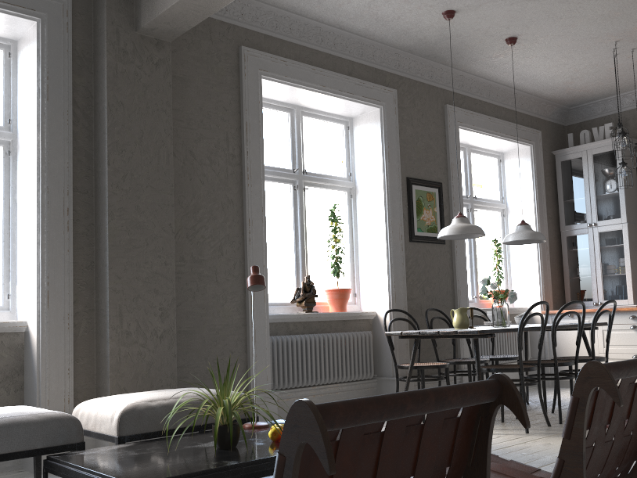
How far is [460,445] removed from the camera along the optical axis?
133 cm

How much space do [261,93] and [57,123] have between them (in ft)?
5.52

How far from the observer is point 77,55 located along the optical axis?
14.9 ft

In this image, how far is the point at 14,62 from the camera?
15.2ft

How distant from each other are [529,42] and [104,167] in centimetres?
407

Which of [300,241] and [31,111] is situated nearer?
[31,111]

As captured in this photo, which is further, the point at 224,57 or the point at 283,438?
the point at 224,57

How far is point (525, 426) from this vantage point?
1.26 meters

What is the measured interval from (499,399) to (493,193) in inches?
533

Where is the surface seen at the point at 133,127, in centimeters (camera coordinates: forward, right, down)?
(453, -120, -72)

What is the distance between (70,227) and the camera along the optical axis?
4.34 m

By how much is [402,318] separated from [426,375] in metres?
0.52

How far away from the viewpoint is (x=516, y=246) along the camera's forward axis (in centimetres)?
813

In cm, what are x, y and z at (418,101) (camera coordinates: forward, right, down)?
(680, 97, -134)

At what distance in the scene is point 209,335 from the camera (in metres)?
4.95

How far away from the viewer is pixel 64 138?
4396mm

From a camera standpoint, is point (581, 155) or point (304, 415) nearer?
point (304, 415)

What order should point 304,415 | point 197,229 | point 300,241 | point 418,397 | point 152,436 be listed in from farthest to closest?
point 300,241
point 197,229
point 152,436
point 418,397
point 304,415

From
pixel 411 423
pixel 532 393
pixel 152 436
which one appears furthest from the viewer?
pixel 532 393

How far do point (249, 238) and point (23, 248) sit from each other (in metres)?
1.58

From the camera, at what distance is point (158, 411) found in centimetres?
344

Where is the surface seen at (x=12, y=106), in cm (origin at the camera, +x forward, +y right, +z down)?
(460, -201, -87)

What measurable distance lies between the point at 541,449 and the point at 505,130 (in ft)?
14.4
